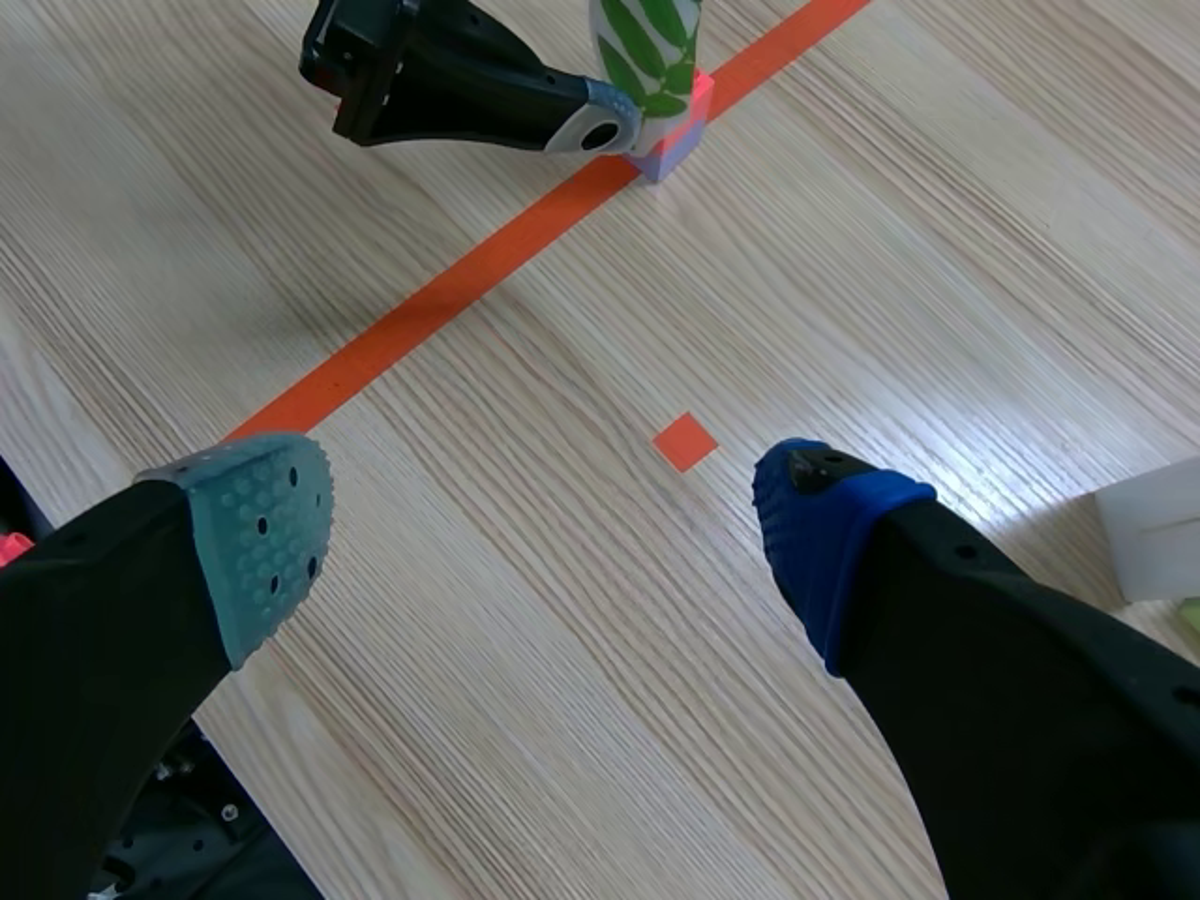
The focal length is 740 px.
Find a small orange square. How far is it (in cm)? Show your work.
Position in the image: (685, 441)
Endpoints: (668, 458), (703, 427)
Size in the image = √((703 − 668)² + (458 − 427)²) = 47 px
True size ≈ 2.0 cm
Depth = focal length × true size / size in the image = 740 × 2.0 / 47 = 31.5 cm
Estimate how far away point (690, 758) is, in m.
0.273
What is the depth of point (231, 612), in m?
0.101
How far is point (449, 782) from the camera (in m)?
0.268
